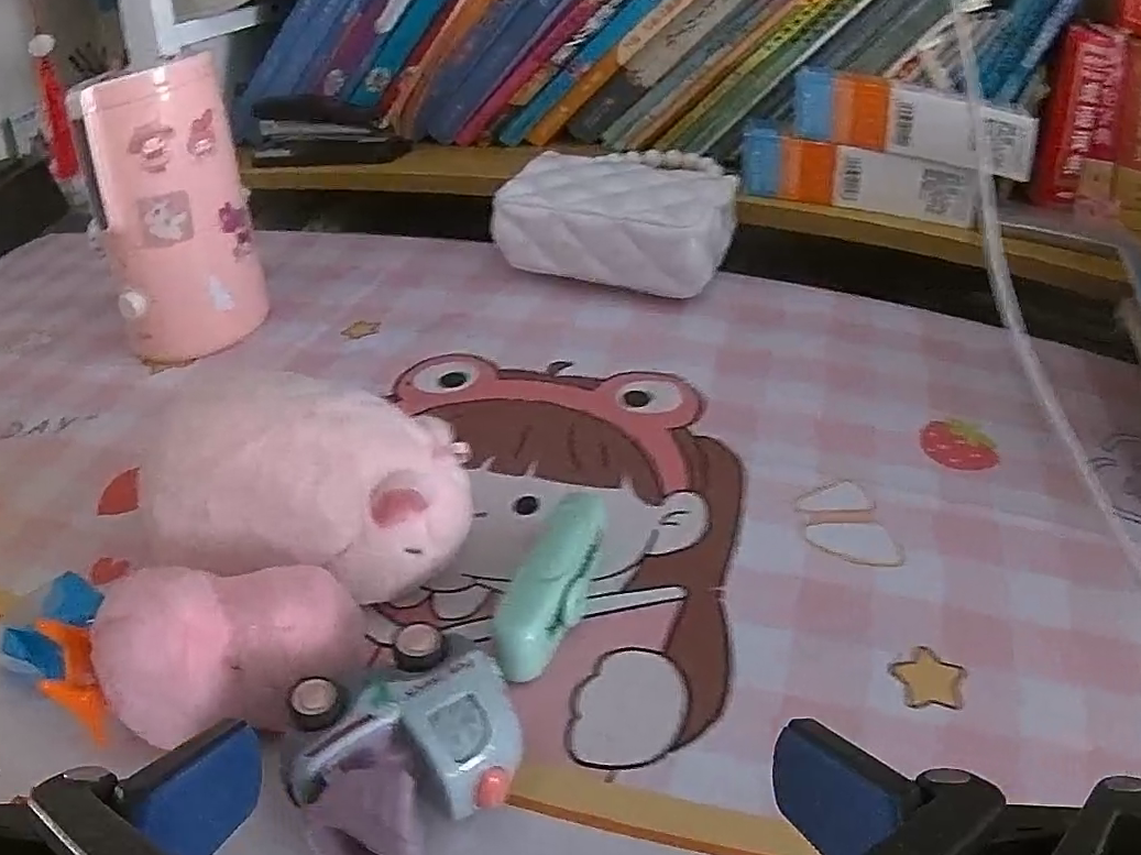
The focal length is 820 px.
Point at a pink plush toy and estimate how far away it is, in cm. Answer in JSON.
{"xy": [276, 469], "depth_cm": 23.1}
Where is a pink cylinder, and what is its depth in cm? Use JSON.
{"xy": [178, 240], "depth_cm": 37.8}
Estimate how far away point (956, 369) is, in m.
0.37
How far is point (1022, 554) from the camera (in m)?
0.27
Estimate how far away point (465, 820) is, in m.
0.21
